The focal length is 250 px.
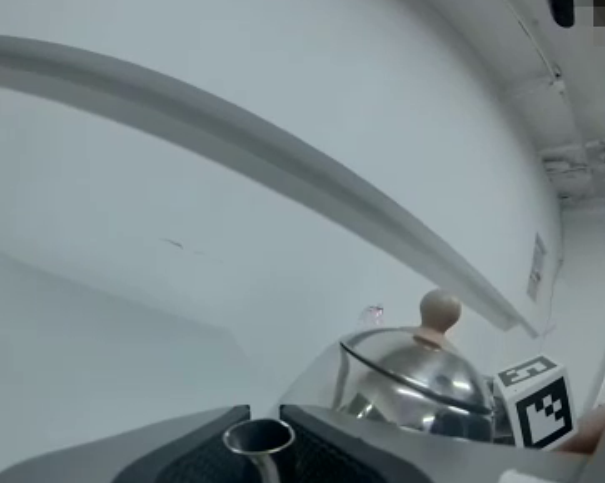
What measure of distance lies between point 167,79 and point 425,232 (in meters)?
1.209

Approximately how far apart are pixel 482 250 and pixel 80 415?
178.7 centimetres

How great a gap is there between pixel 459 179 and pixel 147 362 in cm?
154.3

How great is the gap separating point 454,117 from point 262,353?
1576 millimetres

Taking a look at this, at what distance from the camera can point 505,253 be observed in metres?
1.525

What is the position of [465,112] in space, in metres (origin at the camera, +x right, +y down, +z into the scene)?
(0.968, -0.794, 1.353)

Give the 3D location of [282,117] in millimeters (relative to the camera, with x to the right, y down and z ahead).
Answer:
(-62, -428, 846)

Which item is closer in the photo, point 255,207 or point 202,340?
point 202,340

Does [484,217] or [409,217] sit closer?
[409,217]

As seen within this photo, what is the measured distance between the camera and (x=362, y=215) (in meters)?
1.137

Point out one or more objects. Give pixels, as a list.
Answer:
- domed lid (420, 373)

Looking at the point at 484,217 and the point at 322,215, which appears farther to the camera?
the point at 484,217

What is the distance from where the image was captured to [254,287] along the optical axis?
36.57 inches

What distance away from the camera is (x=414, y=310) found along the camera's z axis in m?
1.277

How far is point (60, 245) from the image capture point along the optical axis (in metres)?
0.646

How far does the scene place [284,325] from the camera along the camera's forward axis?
3.194 feet

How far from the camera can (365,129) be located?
3.281 ft

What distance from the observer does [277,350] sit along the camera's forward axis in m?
0.958
